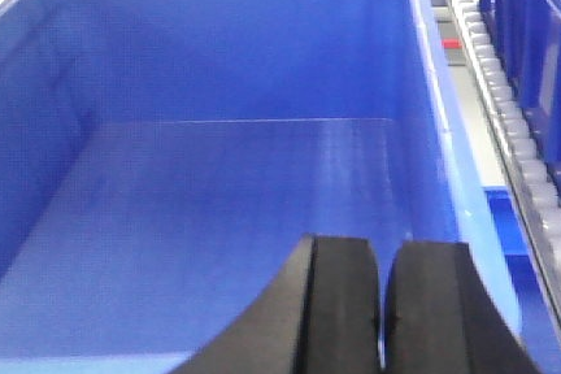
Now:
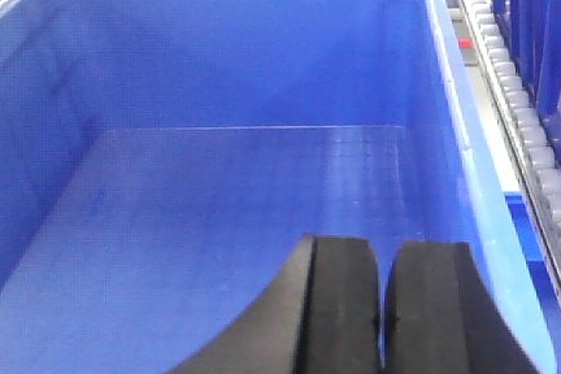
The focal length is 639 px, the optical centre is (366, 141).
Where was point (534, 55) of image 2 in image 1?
[517, 51]
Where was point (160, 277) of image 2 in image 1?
[157, 262]
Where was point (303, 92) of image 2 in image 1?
[294, 87]
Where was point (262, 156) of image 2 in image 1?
[255, 148]
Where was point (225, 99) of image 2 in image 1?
[219, 93]
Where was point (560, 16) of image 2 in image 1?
[540, 13]
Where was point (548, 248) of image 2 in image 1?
[530, 234]
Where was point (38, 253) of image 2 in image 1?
[39, 241]
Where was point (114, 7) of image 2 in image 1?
[111, 4]
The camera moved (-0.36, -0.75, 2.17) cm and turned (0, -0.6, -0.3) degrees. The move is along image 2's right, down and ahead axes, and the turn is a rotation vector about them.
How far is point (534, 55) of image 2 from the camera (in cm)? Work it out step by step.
In image 1: (517, 51)
Lens distortion: small
Corrected for the turn = (517, 51) rotated by (0, 0.6, 0.3) degrees = (525, 52)
Parallax in x = 525 - 534 = -9 px, too small to triangulate
Depth ~ 62.0 cm
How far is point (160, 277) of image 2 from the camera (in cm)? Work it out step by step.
In image 1: (157, 262)
Lens distortion: small
Corrected for the turn = (157, 262) rotated by (0, 0.6, 0.3) degrees = (164, 261)
Parallax in y = 261 - 277 = -16 px
Pixels from centre = 261 - 141 = 120 px
Depth = (focal length * move down - pixels from centre * move ahead) / parallax = (639 * (-0.75) - 120 * 2.17) / (-16) = (-479.25 - 260.4) / (-16) = -739.65 / (-16) = 46.2 cm
